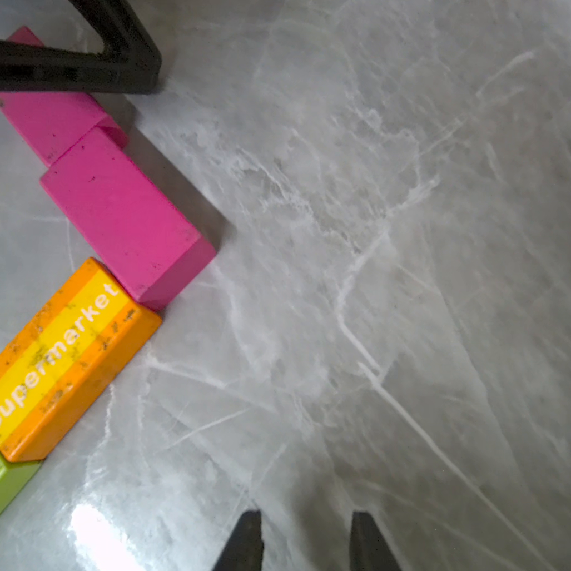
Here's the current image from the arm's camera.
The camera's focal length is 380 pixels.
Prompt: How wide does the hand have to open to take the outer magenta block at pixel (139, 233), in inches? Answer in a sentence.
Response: In reality, the outer magenta block at pixel (139, 233) is 1.1 in wide.

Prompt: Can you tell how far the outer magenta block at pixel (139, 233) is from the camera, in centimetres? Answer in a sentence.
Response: Measured from the camera, the outer magenta block at pixel (139, 233) is 12.3 cm away.

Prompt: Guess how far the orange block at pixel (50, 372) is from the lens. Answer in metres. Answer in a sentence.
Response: In camera coordinates, the orange block at pixel (50, 372) has a depth of 0.116 m.

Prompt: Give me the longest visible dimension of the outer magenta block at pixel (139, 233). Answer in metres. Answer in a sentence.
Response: The true length of the outer magenta block at pixel (139, 233), not its pixel size, is 0.062 m.

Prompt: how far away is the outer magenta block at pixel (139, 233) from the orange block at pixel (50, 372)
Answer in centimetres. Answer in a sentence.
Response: The Euclidean distance from the orange block at pixel (50, 372) to the outer magenta block at pixel (139, 233) measures 4.9 cm.

